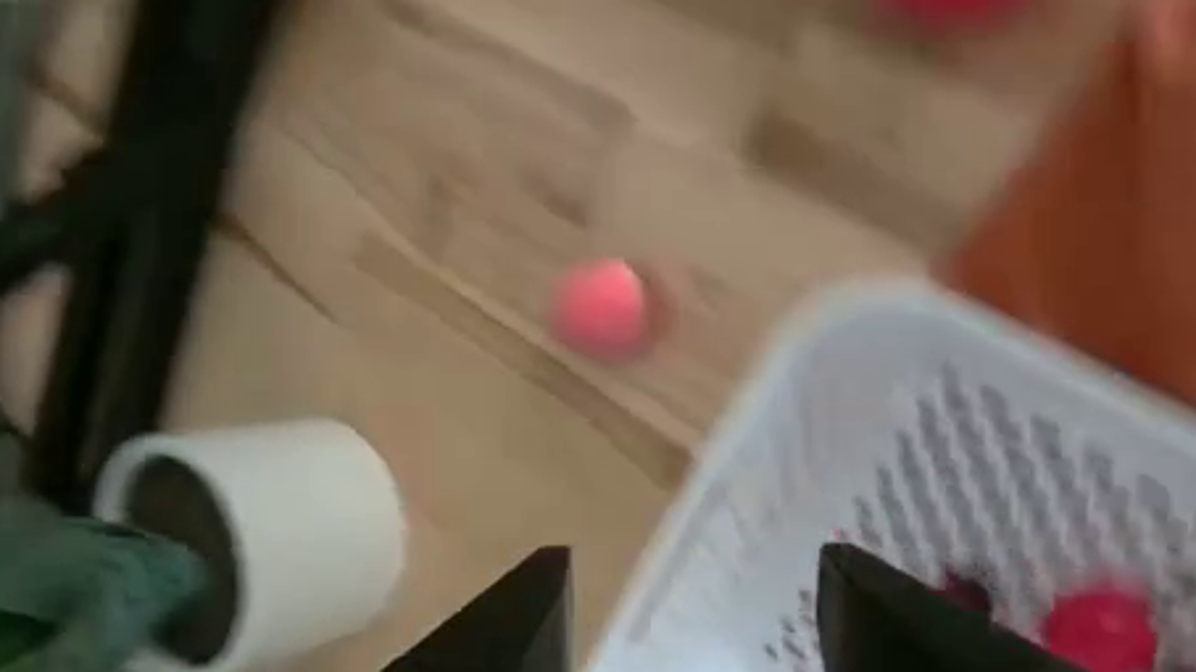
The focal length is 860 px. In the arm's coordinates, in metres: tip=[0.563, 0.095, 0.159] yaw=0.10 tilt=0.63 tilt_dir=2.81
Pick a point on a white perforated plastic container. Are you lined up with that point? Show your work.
White perforated plastic container: at (1005, 565)
Going straight down, the gripper lands at: (961, 450)
Offset right in the image ~ 0.012 m
Offset up in the image ~ -0.030 m
Image right, in the arm's axes = (cos(yaw), sin(yaw)) = (cos(0.10), sin(0.10)) = (0.995, 0.100)
Image up, in the arm's axes = (-sin(yaw), cos(yaw)) = (-0.100, 0.995)
Move = offset right * image right + offset up * image up = 0.012 * (0.995, 0.100) + (-0.030) * (-0.100, 0.995) = (0.015, -0.029) m
Goal = tip + move = (0.563, 0.095) + (0.015, -0.029) = (0.578, 0.066) m
Length of the move = sqrt(0.015**2 + (-0.029)**2) = 0.033 m
Lined up (within 0.02 m)? 0.033 >= 0.02, so no
